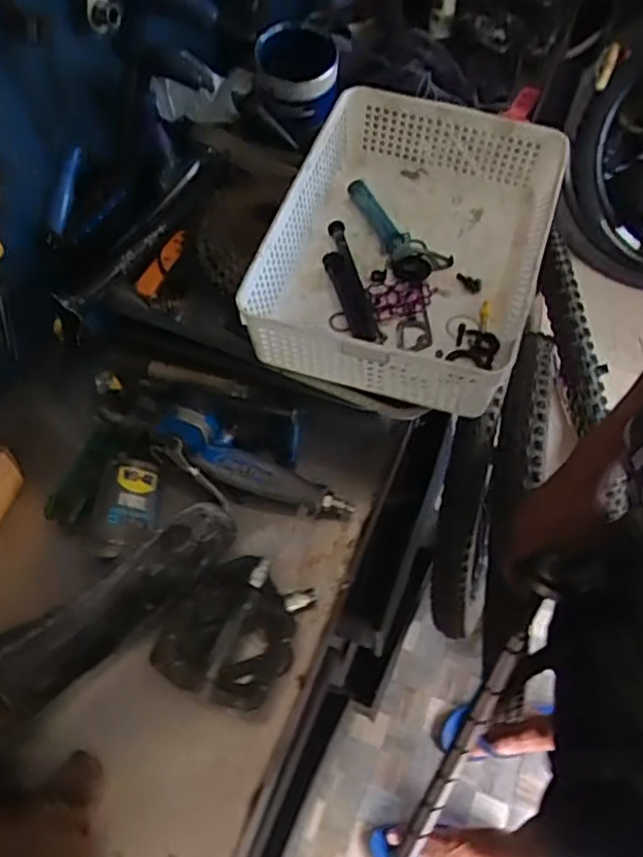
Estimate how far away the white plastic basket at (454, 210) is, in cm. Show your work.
Edges: (434, 100), (358, 390)
Physical size ≈ 29.9 cm
Size in pixels = √((434 - 358)² + (390 - 100)²) = 300 px
Focal length ≈ 660 px
Depth = focal length · physical size / size in pixels = 660 · 29.9 / 300 = 65.8 cm
